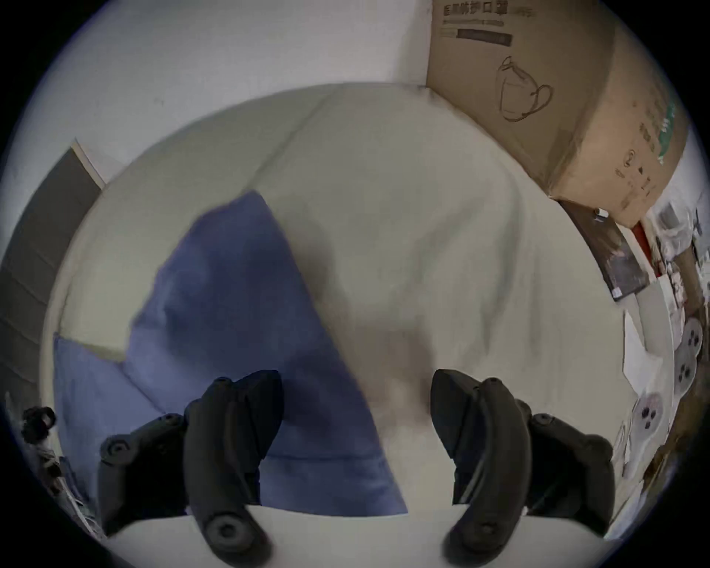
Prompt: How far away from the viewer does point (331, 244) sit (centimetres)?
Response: ~15 cm

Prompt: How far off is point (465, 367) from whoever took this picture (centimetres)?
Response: ~11 cm

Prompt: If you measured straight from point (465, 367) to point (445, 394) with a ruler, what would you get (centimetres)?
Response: ~3 cm

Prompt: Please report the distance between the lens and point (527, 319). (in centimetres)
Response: ~12 cm

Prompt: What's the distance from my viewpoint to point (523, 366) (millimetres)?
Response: ~105 mm

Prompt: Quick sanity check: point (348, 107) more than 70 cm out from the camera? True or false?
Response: false

